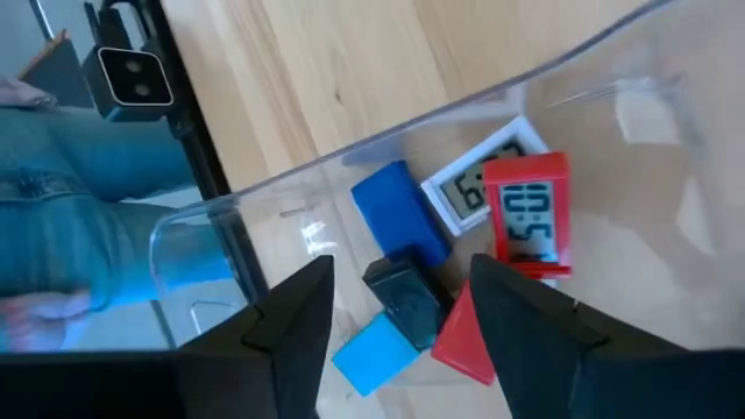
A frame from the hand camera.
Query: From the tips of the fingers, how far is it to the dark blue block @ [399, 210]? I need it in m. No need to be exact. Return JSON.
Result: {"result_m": 0.11}
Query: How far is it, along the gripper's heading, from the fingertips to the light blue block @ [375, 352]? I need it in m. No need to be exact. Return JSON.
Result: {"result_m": 0.10}
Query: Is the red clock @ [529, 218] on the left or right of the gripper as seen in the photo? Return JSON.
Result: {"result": "right"}
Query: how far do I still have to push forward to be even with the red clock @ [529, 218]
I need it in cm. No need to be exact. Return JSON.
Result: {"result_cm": 6}
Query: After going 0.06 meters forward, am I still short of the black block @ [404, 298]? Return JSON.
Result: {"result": true}
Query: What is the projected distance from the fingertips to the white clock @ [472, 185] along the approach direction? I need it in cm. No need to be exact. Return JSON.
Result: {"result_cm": 9}
